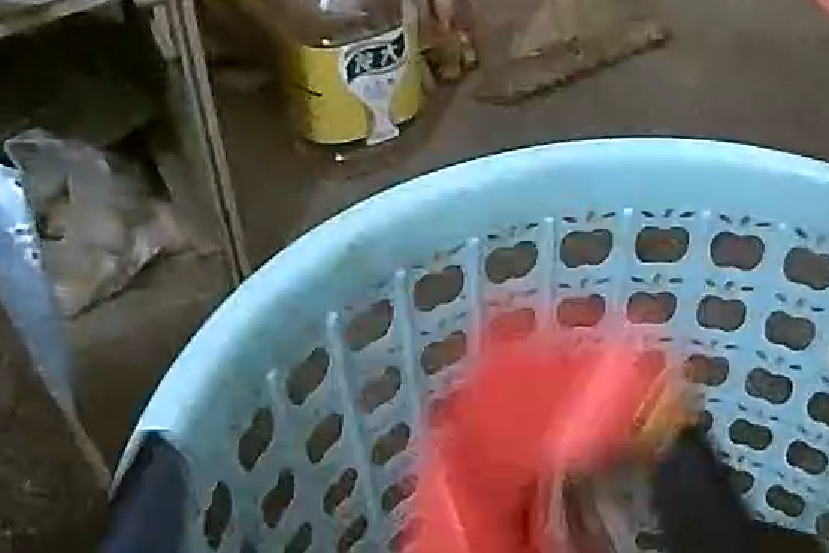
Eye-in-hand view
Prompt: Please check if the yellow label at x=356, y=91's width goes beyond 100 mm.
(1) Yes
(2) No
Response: 1

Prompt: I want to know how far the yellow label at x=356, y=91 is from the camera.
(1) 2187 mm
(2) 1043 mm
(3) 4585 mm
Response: 2

